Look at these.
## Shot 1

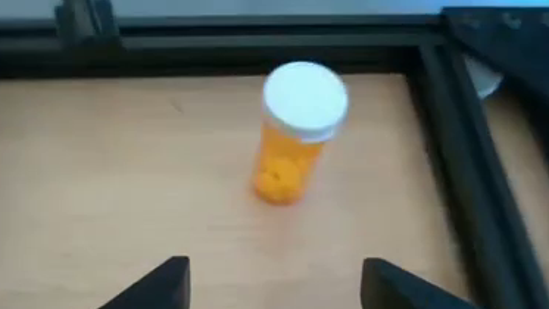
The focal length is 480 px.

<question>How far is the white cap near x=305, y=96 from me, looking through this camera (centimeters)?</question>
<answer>15.4 centimetres.</answer>
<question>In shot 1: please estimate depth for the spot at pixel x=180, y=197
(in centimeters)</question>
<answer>19.6 centimetres.</answer>
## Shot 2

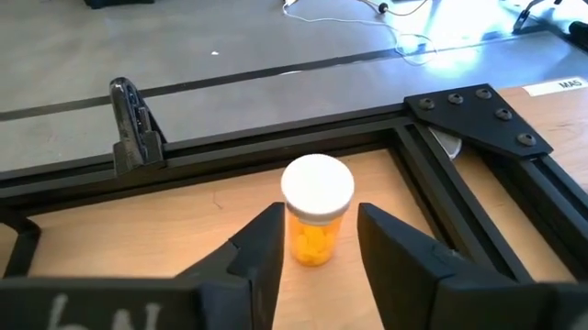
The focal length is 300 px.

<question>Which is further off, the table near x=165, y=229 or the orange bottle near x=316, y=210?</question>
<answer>The table.</answer>
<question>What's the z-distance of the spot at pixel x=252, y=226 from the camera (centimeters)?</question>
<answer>8.0 centimetres.</answer>
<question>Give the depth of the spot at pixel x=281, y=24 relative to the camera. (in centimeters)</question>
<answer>186.3 centimetres.</answer>
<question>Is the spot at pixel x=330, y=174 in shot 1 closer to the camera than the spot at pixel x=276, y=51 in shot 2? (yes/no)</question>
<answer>Yes.</answer>
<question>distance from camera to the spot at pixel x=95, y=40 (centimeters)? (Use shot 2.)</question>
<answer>176.7 centimetres.</answer>
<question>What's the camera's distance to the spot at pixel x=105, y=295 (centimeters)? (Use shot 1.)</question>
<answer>17.1 centimetres.</answer>
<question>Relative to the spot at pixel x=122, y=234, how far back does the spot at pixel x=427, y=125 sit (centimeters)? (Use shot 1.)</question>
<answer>4.5 centimetres.</answer>
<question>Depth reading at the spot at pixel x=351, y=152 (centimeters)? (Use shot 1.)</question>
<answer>22.1 centimetres.</answer>
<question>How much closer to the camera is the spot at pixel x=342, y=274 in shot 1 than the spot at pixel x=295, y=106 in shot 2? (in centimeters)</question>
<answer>120.0 centimetres.</answer>
